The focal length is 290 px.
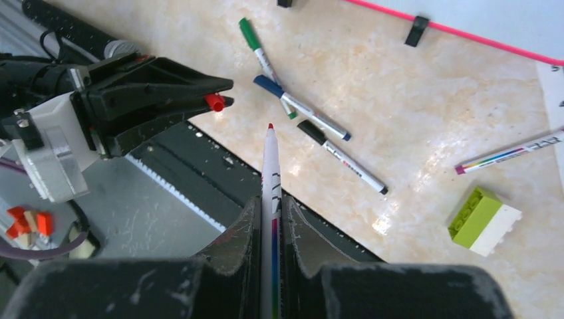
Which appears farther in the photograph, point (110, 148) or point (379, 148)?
point (379, 148)

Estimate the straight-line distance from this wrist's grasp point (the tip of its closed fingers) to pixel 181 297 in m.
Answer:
0.118

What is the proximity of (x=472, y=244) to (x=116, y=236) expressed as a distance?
0.603 m

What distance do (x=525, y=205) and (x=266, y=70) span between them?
0.339 meters

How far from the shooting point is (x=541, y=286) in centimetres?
33.4

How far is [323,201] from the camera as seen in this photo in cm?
40.3

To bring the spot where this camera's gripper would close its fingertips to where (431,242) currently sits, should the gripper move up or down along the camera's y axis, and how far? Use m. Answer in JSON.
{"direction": "down", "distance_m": 0.083}

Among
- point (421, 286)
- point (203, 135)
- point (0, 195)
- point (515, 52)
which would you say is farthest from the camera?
point (0, 195)

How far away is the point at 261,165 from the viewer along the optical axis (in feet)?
1.386

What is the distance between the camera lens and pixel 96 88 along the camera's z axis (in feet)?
0.702

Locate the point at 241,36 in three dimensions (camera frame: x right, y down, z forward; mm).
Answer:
(-54, -165, 379)

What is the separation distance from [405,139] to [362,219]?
0.400 feet

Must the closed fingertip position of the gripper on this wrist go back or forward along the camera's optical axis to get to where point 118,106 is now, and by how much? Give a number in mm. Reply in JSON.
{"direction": "forward", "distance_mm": 75}

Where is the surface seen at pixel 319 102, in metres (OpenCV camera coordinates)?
(0.047, -0.076, 0.367)

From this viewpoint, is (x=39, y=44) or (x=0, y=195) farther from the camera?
(x=0, y=195)

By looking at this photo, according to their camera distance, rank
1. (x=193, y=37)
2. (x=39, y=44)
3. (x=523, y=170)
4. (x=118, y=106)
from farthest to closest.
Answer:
(x=39, y=44)
(x=193, y=37)
(x=523, y=170)
(x=118, y=106)

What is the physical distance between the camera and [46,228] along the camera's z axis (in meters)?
0.641

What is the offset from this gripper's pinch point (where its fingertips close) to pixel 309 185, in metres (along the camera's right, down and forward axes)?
(0.042, 0.014, 0.254)

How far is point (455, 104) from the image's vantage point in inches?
12.39

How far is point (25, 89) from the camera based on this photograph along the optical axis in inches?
9.71

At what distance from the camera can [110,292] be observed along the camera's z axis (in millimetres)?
32

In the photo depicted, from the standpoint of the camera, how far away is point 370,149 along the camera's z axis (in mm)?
360

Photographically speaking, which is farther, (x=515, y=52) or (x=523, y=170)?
(x=523, y=170)

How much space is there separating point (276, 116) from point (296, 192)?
111mm

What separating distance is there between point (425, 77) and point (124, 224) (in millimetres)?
565

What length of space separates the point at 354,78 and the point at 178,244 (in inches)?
16.13

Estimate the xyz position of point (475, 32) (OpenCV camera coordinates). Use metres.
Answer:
(0.182, -0.121, 0.267)
